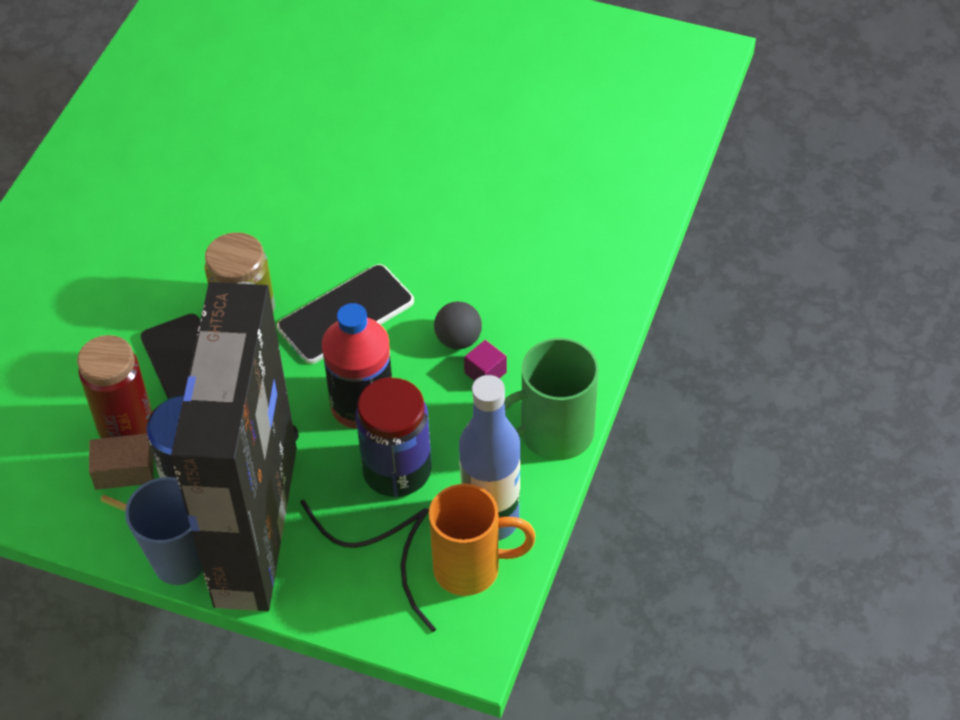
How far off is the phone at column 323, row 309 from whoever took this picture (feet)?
6.6 ft
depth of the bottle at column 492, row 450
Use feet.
5.7 ft
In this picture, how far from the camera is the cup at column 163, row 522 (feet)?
6.0 ft
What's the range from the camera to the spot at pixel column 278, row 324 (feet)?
6.6 ft
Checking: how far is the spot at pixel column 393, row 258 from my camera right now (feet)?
6.8 ft
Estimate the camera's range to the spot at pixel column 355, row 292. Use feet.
6.7 ft
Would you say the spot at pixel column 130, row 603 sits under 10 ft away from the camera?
Yes
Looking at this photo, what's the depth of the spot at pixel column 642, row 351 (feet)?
9.3 ft
